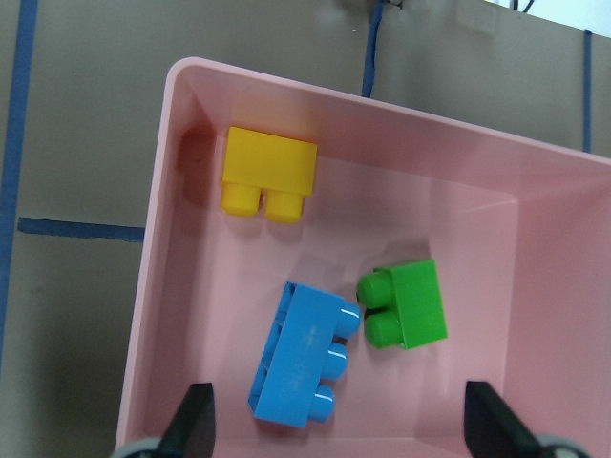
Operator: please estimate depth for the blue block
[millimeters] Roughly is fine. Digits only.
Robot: 311
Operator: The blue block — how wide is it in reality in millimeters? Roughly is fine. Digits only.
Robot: 61
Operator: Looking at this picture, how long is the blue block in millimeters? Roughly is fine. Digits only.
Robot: 96
